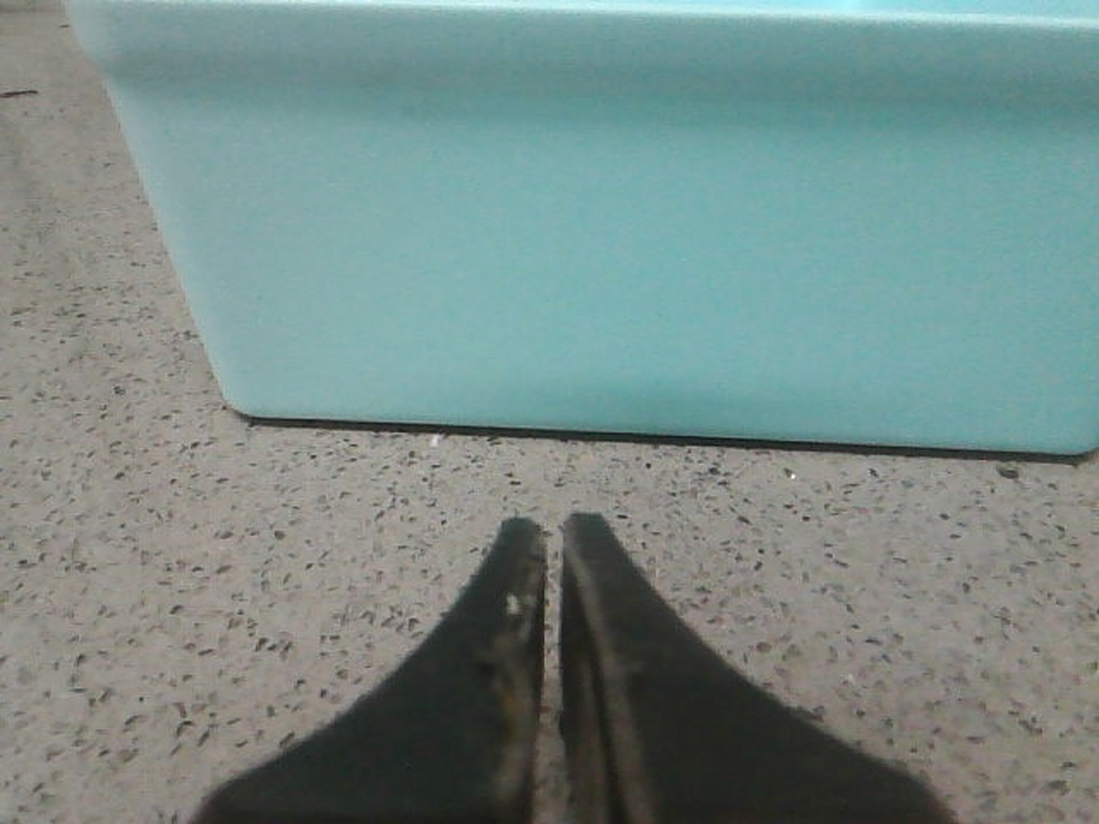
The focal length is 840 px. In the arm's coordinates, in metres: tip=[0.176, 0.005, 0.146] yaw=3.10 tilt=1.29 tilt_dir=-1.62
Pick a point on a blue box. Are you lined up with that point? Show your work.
Blue box: pixel (653, 224)
Going straight down, the gripper lands at: (527, 780)
Gap right in the image ≈ 0.020 m
Gap up in the image ≈ 0.081 m
Image right, in the arm's axes = (cos(yaw), sin(yaw)) = (cos(3.10), sin(3.10)) = (-0.999, 0.042)
Image up, in the arm's axes = (-sin(yaw), cos(yaw)) = (-0.042, -0.999)
Move = gap right * image right + gap up * image up = 0.020 * (-0.999, 0.042) + 0.081 * (-0.042, -0.999) = (-0.023, -0.080) m
Target = tip + move = (0.176, 0.005) + (-0.023, -0.080) = (0.153, -0.075) m
Distance to move = sqrt((-0.023)^2 + (-0.080)^2) = 0.083 m
Lined up (within 0.02 m)? 0.083 >= 0.02, so no
